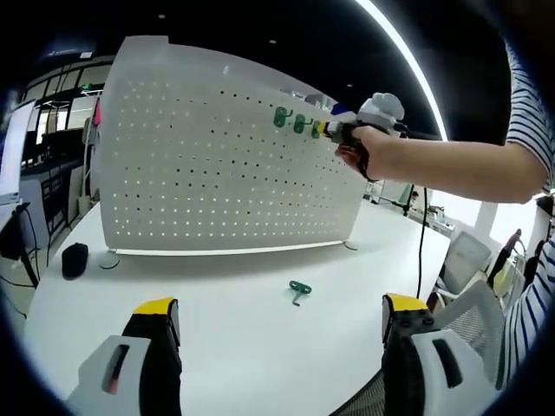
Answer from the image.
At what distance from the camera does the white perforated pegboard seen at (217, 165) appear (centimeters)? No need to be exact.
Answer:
Looking through the camera, the white perforated pegboard seen at (217, 165) is about 32 centimeters away.
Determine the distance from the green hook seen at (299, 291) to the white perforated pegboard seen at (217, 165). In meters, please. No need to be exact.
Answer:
The real-world distance between the green hook seen at (299, 291) and the white perforated pegboard seen at (217, 165) is approximately 0.29 meters.
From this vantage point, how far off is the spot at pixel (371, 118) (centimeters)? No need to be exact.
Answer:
The spot at pixel (371, 118) sits 24 centimeters from the camera.
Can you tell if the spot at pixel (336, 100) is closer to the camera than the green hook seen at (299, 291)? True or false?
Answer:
false
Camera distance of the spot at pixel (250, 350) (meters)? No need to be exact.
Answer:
The spot at pixel (250, 350) appears at a camera distance of 0.19 meters.
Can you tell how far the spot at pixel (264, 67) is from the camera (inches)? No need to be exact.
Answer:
The depth of the spot at pixel (264, 67) is 92 inches.
